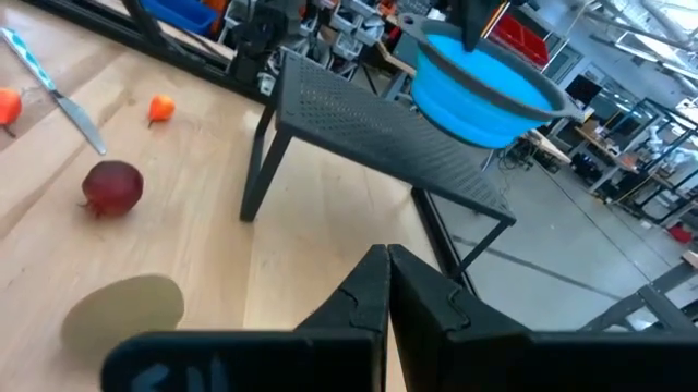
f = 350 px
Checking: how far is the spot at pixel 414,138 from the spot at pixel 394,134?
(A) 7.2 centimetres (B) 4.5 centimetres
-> (B)
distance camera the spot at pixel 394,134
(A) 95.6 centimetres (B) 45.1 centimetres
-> (B)
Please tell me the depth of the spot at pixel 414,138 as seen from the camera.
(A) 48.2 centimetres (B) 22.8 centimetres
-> (A)
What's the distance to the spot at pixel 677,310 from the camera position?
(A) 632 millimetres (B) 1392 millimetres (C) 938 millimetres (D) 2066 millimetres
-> (D)
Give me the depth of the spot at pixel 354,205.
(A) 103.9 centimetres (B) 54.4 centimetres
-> (B)
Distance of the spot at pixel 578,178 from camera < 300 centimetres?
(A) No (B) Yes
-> (A)
